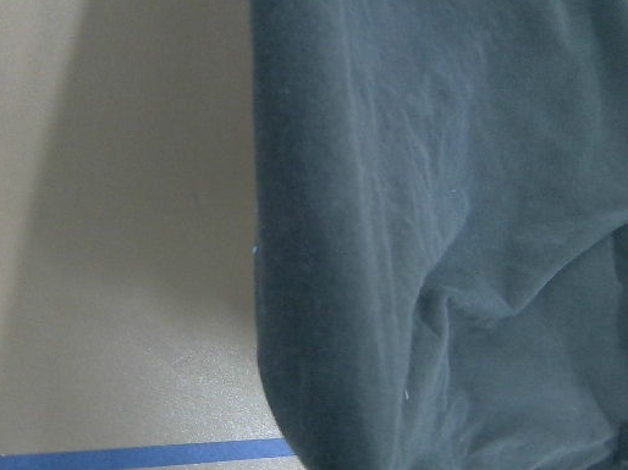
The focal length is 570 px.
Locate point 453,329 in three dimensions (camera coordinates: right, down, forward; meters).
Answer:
(0.071, 0.048, 0.291)

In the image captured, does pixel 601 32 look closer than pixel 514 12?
No

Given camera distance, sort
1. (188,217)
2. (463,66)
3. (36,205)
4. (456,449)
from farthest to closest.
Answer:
(456,449) → (463,66) → (188,217) → (36,205)

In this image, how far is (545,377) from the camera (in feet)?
1.100

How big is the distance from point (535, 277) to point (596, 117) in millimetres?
98

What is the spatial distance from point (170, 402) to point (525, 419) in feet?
0.652

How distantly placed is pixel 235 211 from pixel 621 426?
0.922 ft

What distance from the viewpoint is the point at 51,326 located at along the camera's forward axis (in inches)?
9.00

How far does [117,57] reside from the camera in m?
0.219

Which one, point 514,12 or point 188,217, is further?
point 514,12

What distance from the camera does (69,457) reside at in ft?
0.789

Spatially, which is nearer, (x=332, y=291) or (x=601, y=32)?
(x=332, y=291)

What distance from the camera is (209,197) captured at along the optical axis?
244mm

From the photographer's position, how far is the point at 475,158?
0.935ft

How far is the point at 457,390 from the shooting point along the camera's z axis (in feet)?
0.981

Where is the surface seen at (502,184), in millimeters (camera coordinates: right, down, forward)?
(100, -26, 298)

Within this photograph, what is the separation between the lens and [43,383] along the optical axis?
0.759 ft

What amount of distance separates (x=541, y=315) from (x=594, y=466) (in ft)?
0.342

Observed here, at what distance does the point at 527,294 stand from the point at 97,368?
223 millimetres

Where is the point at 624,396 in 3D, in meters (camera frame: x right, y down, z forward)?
(0.196, 0.102, 0.359)

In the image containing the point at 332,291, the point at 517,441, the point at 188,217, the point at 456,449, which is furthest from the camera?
the point at 517,441

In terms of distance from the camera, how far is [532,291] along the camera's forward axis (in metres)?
0.316

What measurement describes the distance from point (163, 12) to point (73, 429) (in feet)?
0.572
